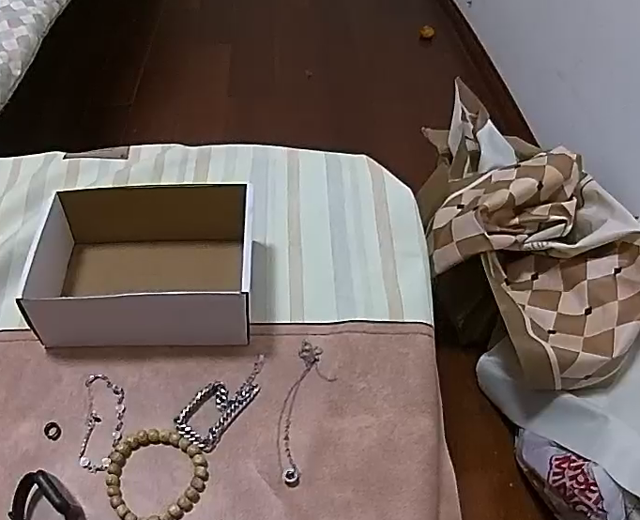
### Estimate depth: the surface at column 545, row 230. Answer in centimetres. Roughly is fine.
It's about 86 centimetres away.

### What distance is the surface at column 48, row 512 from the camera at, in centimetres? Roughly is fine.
Somewhere near 36 centimetres.

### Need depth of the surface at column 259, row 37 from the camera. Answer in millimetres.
Around 1717 millimetres.

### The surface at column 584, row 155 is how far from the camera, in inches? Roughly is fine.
About 44 inches.

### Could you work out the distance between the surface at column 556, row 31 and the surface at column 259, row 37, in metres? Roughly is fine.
roughly 0.89 metres

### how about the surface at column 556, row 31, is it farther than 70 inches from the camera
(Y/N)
N

